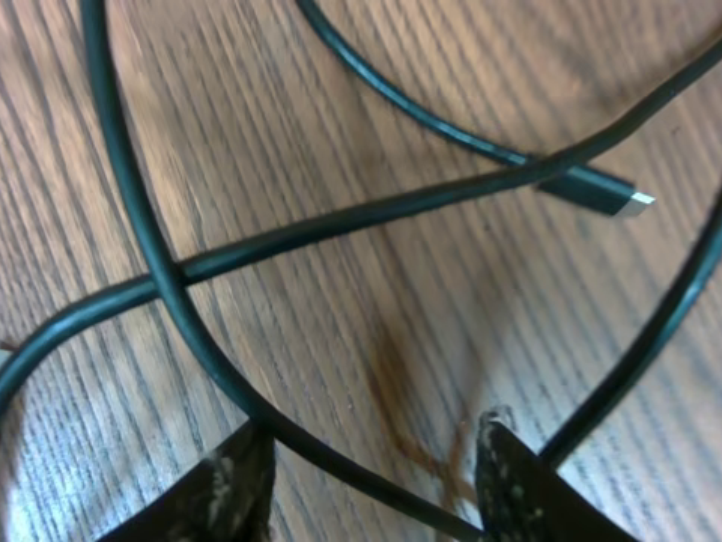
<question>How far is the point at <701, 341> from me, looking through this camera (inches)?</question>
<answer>~5 in.</answer>
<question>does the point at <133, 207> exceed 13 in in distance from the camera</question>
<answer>No.</answer>
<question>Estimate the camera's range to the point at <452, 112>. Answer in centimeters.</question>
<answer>~14 cm.</answer>
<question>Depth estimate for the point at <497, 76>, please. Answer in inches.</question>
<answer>~6 in.</answer>
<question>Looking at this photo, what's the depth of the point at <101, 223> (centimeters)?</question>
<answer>~14 cm.</answer>
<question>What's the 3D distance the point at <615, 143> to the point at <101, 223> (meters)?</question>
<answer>~0.15 m.</answer>
